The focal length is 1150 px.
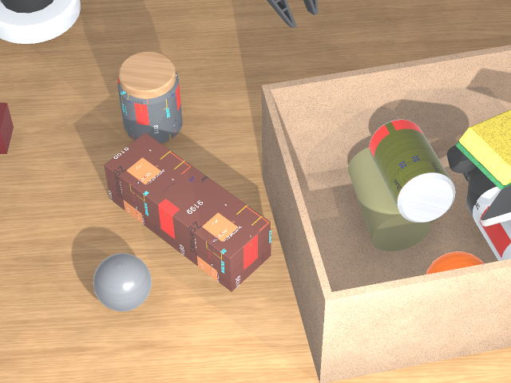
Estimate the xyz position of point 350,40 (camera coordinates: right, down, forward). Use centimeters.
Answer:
(13.2, -21.1, 160.1)

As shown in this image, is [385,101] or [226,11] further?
[226,11]

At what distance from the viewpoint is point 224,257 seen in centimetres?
129.7

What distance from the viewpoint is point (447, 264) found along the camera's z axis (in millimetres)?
1276

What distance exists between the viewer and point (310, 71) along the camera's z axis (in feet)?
5.13

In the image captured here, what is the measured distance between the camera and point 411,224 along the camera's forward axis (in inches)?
52.67

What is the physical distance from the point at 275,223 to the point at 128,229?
7.09 inches

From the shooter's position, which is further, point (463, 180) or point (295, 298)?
point (463, 180)

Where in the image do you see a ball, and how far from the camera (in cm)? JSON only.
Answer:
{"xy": [122, 282], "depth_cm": 128.2}

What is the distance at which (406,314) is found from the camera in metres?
1.19

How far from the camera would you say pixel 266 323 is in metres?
1.32

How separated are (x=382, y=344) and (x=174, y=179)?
32.2 cm

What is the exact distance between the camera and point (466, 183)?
143.7 cm

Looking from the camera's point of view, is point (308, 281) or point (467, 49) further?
point (467, 49)

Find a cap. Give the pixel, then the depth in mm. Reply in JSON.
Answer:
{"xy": [459, 161], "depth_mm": 1387}

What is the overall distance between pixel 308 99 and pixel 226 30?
0.32 metres

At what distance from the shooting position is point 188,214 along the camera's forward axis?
4.361 feet

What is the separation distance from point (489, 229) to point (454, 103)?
178 mm

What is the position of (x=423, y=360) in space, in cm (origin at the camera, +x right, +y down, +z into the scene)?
(18.7, 18.8, 127.6)
